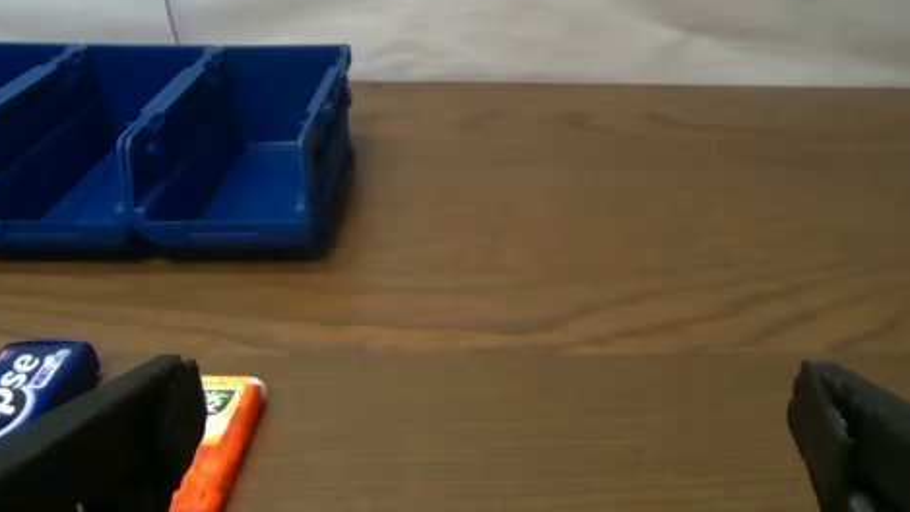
Query: Cropping away the half of the image without the part of the tray located at x=245, y=183, which half would be kept, right or left? Return JSON.
Result: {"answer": "left"}
Query: Which way should the tray located at x=245, y=183 slide to reach the nearer side edge of the photo, right or left? Return JSON.
Result: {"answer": "left"}
